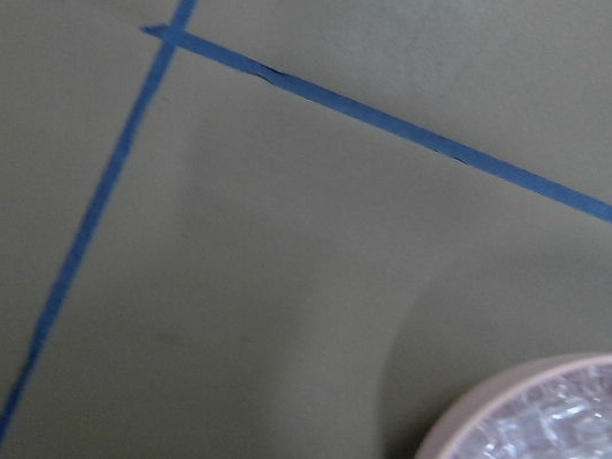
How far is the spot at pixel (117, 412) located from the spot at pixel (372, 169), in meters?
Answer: 0.214 meters.
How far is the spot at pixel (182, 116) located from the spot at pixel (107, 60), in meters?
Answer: 0.057 meters.
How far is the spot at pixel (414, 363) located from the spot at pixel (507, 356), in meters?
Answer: 0.057 meters.
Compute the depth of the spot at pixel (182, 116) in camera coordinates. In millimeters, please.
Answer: 325 millimeters.
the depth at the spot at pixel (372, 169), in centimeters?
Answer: 32.8 centimeters.
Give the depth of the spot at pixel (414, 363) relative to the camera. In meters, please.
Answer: 0.328 meters.
